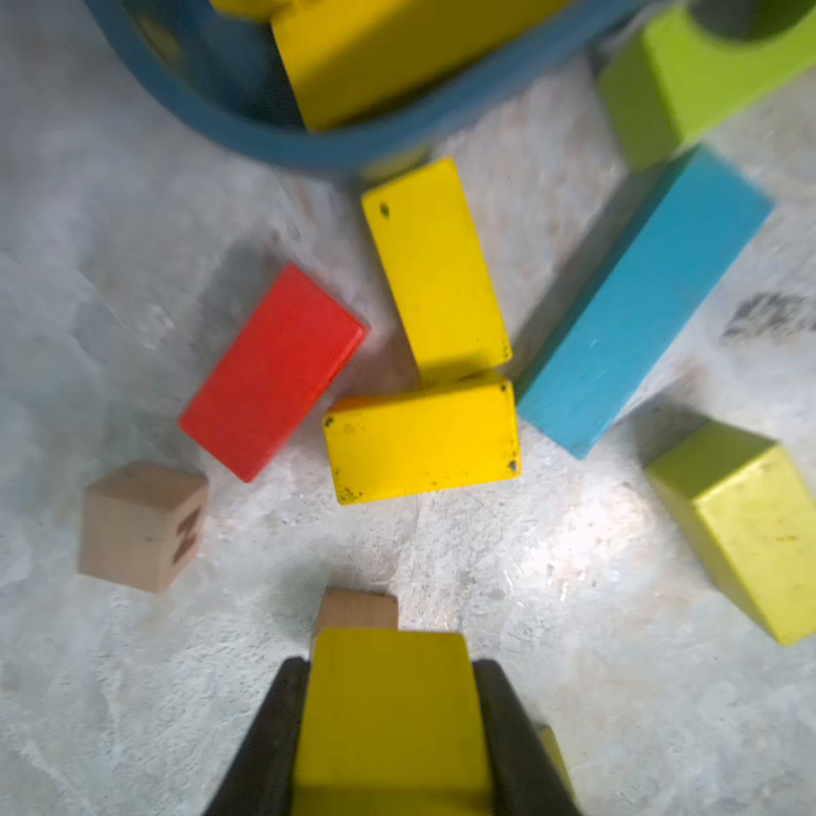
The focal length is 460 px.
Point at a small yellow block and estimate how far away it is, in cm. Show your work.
Location: (439, 437)
Endpoints: (329, 452), (516, 423)
Apparent span = sqrt((516 - 329)**2 + (452 - 423)**2) = 189 px
Actual span ~ 5.6 cm
Depth = focal length * actual span / apparent span = 460 * 5.6 / 189 = 13.6 cm
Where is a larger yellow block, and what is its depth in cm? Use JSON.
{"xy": [362, 52], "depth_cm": 13.0}
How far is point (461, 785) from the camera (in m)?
0.07
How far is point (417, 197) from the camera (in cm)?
13.6
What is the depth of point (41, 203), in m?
0.16
